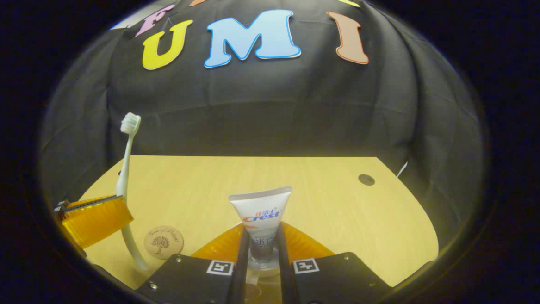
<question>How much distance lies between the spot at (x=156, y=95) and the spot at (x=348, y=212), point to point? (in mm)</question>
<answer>around 781 mm</answer>
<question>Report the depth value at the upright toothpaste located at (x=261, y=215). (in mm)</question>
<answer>around 103 mm</answer>
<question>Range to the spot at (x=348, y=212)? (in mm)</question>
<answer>around 240 mm</answer>
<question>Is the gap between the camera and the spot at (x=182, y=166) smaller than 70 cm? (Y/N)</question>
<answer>Y</answer>
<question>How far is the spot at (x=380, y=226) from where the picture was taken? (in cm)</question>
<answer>around 19.6 cm</answer>
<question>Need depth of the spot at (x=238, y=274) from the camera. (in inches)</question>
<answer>around 2.2 in</answer>
